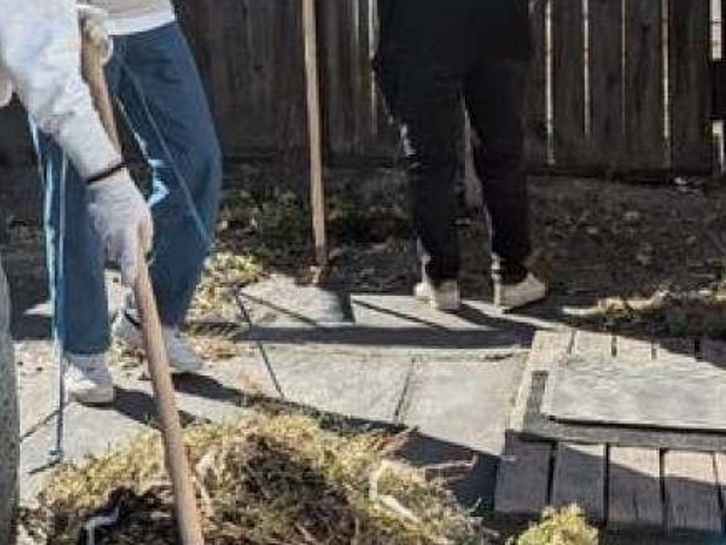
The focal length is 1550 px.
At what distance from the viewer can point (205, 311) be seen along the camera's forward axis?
5.43 metres

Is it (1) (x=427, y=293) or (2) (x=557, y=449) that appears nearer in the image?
(2) (x=557, y=449)

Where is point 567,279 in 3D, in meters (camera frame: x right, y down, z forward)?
(0.76, 0.02, 5.85)

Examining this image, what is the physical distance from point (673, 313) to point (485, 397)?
2.93 ft

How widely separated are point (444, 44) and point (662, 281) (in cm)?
132

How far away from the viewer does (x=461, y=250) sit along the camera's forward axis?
6.00m

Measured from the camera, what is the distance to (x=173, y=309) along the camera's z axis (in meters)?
4.55

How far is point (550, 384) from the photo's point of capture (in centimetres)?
428

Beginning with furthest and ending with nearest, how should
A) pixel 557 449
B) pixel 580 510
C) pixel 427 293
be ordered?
pixel 427 293 → pixel 557 449 → pixel 580 510

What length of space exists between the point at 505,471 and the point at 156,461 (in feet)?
3.28

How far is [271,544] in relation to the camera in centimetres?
271

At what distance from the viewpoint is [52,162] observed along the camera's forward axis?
4.15 m

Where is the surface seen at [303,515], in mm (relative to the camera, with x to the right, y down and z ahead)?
(-108, 433, 2794)

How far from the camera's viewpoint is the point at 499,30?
515 cm

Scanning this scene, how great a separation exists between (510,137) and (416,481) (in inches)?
96.1

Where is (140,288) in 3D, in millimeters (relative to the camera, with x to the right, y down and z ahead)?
(-393, 28, 2724)

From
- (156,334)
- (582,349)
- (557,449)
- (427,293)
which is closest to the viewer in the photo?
(156,334)

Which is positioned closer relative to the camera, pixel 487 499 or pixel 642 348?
pixel 487 499

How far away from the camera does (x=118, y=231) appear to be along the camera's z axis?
9.03ft

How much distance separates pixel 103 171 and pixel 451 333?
2.55 meters

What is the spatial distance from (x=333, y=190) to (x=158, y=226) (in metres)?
2.58

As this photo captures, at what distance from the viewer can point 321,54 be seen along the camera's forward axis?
285 inches

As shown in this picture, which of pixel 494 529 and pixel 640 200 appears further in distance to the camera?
pixel 640 200
